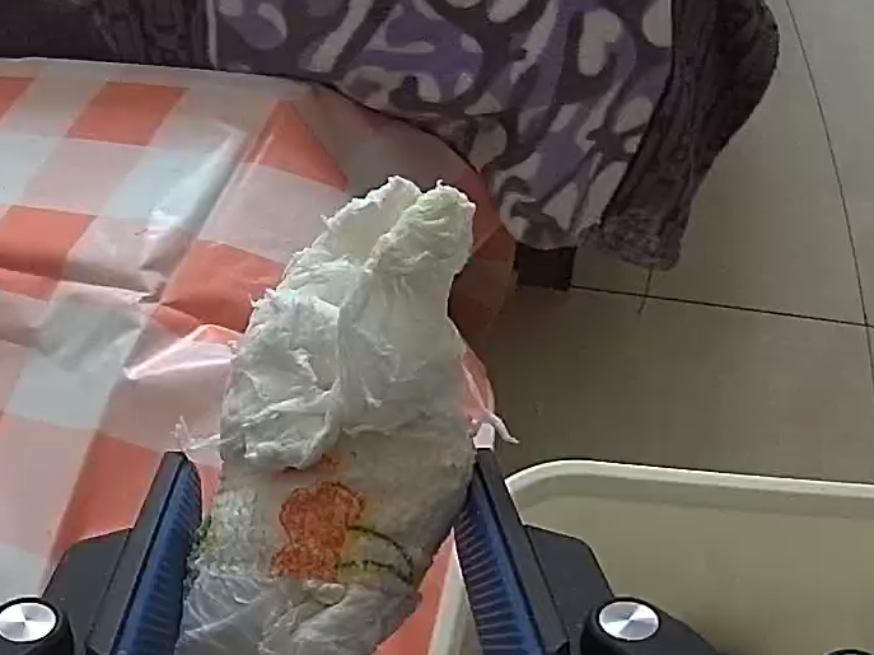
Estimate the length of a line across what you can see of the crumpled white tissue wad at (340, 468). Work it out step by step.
Physical size ≈ 3.5 cm
Endpoints: (218, 444), (464, 494)
Size in pixels = sqrt((464 - 218)^2 + (494 - 444)^2) = 251 px
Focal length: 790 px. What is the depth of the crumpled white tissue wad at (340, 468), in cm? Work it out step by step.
Depth = focal length * physical size / size in pixels = 790 * 3.5 / 251 = 11.0 cm
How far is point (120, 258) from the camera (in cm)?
35.7
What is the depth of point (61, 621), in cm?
7.2
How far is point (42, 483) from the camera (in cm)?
29.8
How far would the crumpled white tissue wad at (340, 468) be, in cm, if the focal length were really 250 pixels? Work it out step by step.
Depth = focal length * physical size / size in pixels = 250 * 3.5 / 251 = 3.5 cm
